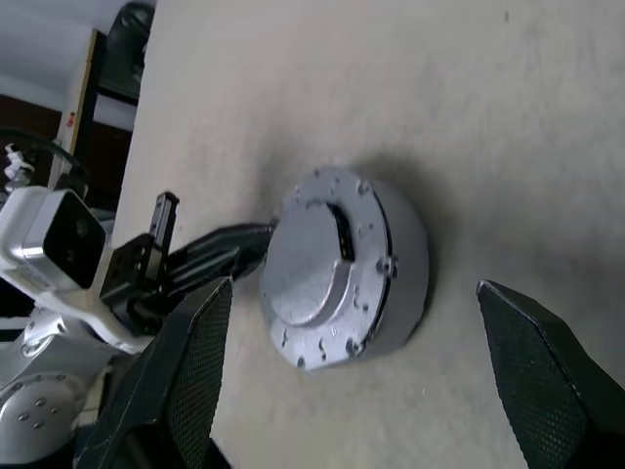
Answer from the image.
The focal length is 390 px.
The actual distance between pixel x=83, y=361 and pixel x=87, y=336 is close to 2.7 cm.
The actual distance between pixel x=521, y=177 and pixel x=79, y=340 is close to 26.2 cm.
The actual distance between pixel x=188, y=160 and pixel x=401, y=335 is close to 30.9 cm.
